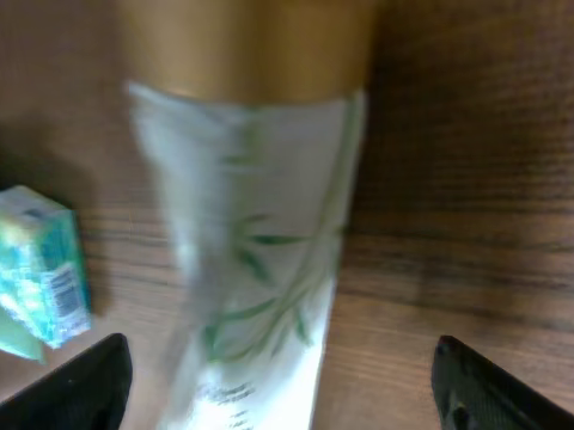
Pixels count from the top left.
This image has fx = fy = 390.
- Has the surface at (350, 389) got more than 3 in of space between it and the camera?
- Yep.
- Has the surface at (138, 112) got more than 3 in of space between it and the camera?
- Yep.
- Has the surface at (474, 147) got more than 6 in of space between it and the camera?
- Nope.
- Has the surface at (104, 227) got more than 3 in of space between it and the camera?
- Yep.
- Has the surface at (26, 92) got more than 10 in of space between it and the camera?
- Nope.
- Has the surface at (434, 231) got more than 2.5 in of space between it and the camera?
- Yep.
